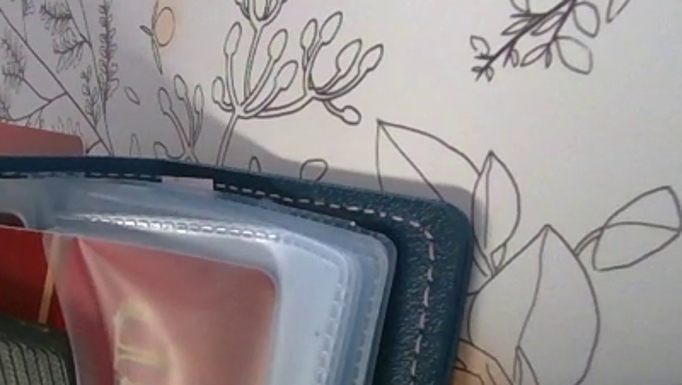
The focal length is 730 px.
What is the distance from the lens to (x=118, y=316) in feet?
0.362

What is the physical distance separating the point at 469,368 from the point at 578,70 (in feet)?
0.114

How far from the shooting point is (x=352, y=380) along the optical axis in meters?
0.092

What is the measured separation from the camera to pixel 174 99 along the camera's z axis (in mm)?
132

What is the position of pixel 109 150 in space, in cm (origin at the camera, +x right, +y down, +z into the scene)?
(-4.8, -0.9, 14.8)

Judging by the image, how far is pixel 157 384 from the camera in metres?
0.108

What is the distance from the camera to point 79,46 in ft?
0.523

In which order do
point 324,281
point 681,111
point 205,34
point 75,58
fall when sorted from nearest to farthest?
point 681,111 → point 324,281 → point 205,34 → point 75,58

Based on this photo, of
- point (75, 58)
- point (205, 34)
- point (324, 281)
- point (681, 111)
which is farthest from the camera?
point (75, 58)

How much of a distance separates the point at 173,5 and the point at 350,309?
71mm

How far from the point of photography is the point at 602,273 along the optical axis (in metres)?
0.077

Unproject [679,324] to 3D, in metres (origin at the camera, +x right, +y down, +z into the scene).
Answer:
(0.031, 0.013, 0.071)

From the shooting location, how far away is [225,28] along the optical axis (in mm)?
122

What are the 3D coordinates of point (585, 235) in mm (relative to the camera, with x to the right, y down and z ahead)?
(25, 5, 78)

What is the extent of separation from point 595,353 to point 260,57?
0.066 metres

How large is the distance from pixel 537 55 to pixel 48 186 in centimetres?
8.2

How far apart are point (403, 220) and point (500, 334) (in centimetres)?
1.8

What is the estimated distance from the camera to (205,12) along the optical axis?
0.414 ft

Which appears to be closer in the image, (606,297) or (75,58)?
(606,297)

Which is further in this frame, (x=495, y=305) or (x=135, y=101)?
(x=135, y=101)

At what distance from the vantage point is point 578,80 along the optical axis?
80 millimetres

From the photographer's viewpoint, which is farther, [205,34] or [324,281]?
[205,34]

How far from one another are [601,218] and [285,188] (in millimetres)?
46
